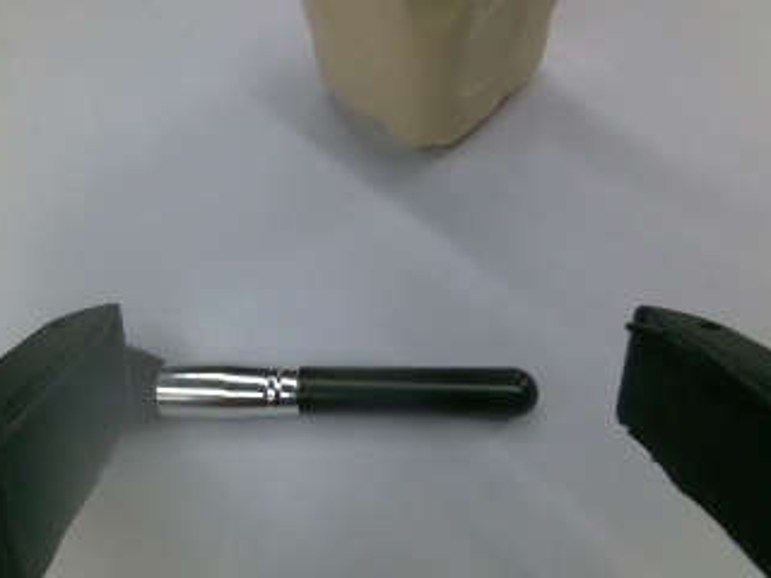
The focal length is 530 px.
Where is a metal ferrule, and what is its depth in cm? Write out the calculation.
Position in the image: (218, 391)
Opposite edges: (155, 391), (297, 391)
Span in pixels = 297 − 155 = 142 px
Physical span ≈ 5.0 cm
Distance from the camera = focal length × physical span / span in pixels = 530 × 5.0 / 142 = 18.7 cm
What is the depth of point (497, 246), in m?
0.205
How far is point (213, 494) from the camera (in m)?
0.184
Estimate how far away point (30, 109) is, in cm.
28.3
